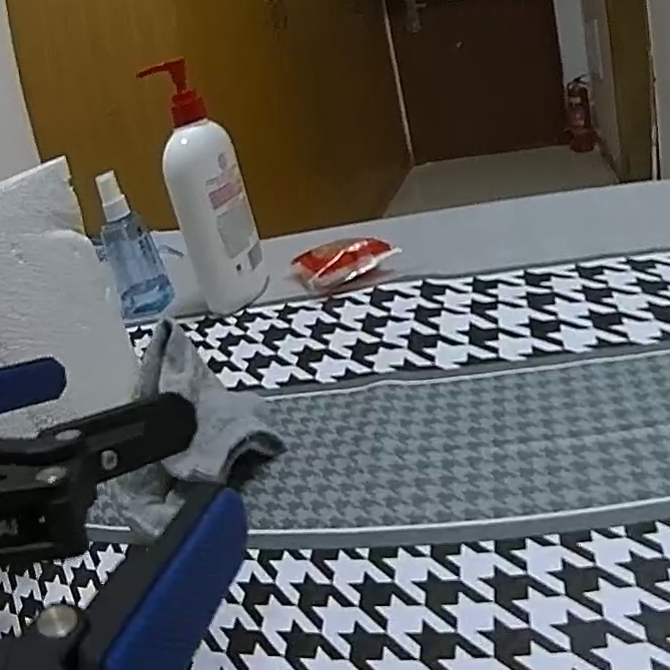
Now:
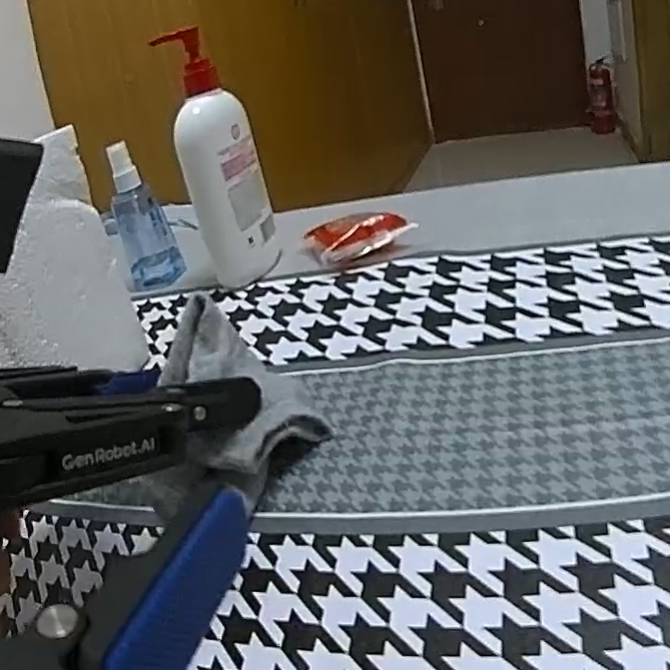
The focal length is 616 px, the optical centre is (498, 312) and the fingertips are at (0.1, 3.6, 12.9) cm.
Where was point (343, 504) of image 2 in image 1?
[338, 519]
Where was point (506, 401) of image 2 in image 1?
[491, 418]
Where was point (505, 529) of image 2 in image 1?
[493, 538]
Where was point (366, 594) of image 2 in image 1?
[363, 603]
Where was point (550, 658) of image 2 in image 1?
[540, 657]
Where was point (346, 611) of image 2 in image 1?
[344, 620]
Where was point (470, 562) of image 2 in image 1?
[461, 570]
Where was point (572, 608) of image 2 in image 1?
[559, 610]
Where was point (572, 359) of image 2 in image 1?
[553, 376]
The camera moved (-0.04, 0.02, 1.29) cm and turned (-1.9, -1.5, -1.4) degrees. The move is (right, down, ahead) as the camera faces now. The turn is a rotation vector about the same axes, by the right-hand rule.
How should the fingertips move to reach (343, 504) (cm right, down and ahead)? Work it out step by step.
In image 1: (338, 519)
Lens distortion: too large to triangulate
Depth ≈ 23.2 cm
Right of the camera ≈ -6.2 cm
Down from the camera ≈ 7.7 cm
From the fingertips = (right, down, depth) − fingertips = (-6.2, 7.7, 23.2) − (0.1, 3.6, 12.9) = (-6.3, 4.1, 10.3) cm
Between the fingers? no
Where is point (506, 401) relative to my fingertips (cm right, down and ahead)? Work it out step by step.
In image 1: (491, 418)
Lens distortion: small
With the camera's turn undone = (491, 418) rotated by (1.9, 1.5, 1.4) degrees = (505, 397)
Disparity in y = 397 − 401 = -4 px, too small to triangulate
Depth ≈ 27.6 cm
Right of the camera = (x − centre x) × depth / focal length = (506 − 498) × 27.6 / 616 = 0.4 cm
Down from the camera = (y − centre y) × depth / focal length = (401 − 312) × 27.6 / 616 = 4.0 cm
From the fingertips = (right, down, depth) − fingertips = (0.4, 4.0, 27.6) − (0.1, 3.6, 12.9) = (0.3, 0.4, 14.7) cm
Between the fingers? no
